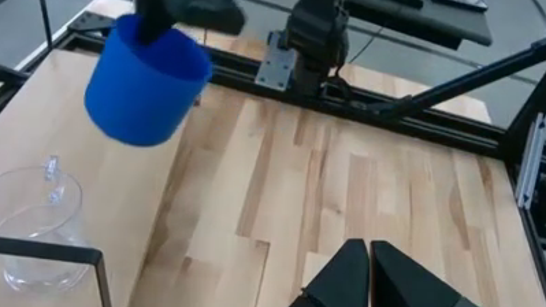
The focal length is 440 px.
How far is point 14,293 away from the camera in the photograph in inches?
15.24

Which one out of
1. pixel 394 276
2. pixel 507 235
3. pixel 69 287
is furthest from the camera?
pixel 507 235

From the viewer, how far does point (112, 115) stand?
39.0cm

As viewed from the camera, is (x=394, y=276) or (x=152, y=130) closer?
(x=394, y=276)

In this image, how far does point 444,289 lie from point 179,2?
0.958 feet

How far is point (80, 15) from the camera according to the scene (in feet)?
2.568

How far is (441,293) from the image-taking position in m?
0.071

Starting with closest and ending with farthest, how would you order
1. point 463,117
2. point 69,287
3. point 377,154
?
point 69,287 → point 377,154 → point 463,117

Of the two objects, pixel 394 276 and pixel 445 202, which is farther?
pixel 445 202

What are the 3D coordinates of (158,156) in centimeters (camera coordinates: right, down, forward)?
(-13.0, 0.5, 53.3)

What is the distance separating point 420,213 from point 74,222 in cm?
42.7

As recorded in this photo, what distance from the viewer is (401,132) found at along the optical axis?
0.731 meters

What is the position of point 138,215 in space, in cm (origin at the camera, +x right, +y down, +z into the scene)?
(-13.5, 6.4, 46.7)

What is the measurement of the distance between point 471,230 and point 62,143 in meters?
0.530

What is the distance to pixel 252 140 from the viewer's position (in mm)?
652

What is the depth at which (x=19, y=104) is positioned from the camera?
0.557 metres

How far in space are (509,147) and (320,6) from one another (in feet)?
1.306

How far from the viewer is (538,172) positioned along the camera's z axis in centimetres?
66.5

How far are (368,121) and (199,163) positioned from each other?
0.293m

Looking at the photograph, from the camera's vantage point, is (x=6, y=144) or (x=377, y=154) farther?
(x=377, y=154)

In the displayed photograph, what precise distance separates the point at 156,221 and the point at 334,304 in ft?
1.567

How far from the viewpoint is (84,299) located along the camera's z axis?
39.2 centimetres

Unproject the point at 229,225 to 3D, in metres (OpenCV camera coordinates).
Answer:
(-0.050, 0.086, 0.533)
